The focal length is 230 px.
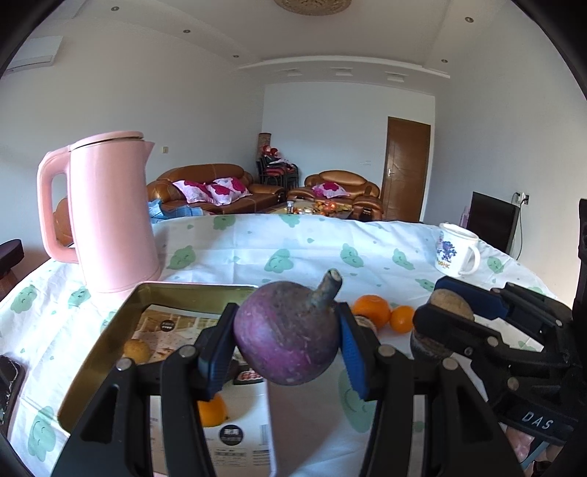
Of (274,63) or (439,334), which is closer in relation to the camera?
(439,334)

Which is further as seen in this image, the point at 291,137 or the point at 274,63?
the point at 291,137

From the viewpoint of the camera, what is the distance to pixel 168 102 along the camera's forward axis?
83.74 inches

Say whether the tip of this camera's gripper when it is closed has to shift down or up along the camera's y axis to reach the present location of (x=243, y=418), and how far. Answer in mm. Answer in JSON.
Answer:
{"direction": "down", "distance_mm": 95}

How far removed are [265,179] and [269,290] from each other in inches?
166.46

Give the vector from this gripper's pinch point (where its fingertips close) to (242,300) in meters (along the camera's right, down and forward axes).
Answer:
(-0.050, 0.021, 0.114)

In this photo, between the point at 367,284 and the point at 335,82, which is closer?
the point at 367,284

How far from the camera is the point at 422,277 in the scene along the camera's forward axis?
374 mm

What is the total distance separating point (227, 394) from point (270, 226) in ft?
1.08

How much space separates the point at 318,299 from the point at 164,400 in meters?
0.07

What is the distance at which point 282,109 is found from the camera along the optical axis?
4.05 meters

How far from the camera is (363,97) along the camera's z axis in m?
3.43

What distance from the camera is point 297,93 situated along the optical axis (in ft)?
12.54

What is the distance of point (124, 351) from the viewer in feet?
0.51

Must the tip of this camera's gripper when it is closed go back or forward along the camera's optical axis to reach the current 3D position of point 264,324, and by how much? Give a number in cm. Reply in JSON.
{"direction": "back", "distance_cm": 4.5}

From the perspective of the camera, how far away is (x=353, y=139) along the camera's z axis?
3.80 metres

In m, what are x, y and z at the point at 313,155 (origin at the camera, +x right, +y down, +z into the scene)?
(0.531, -1.901, 4.156)

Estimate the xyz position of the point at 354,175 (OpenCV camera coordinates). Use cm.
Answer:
(120.8, -135.8, 373.3)

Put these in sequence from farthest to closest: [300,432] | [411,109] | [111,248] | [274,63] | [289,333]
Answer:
[411,109] → [274,63] → [111,248] → [300,432] → [289,333]

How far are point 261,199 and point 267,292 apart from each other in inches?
121.77

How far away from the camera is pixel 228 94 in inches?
122.18

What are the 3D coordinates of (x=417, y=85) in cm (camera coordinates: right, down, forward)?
(239.2, -303.6, 273.0)

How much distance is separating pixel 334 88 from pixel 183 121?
2974 mm

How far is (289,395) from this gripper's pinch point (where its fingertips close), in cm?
9.5

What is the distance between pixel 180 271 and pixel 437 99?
4.83 meters

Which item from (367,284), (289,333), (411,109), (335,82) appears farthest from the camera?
(335,82)

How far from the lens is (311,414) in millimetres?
146
